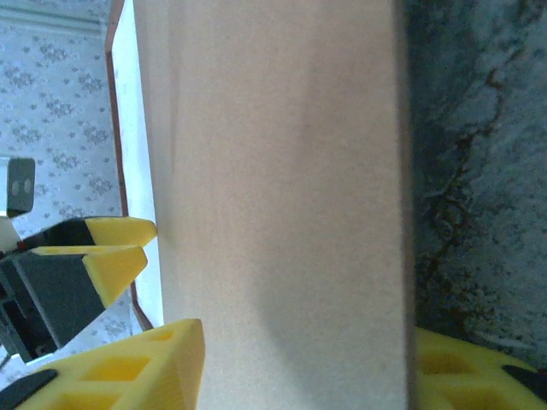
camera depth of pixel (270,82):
11 centimetres.
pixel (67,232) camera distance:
30 centimetres.
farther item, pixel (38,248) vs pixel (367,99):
Pixel (38,248).
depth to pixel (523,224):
6 centimetres.
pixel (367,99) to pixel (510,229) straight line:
4 centimetres.
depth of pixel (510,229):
7 centimetres.
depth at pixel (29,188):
25 centimetres.
